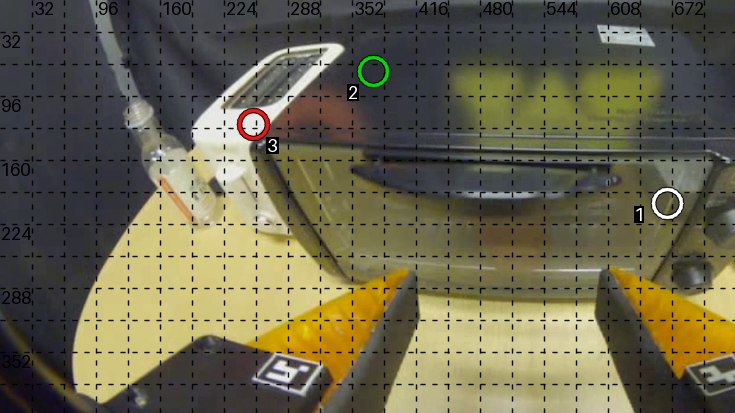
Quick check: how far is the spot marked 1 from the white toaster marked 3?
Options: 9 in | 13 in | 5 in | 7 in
13 in
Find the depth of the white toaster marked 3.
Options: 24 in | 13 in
13 in
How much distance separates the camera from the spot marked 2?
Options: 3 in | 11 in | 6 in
11 in
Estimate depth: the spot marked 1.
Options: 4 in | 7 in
7 in
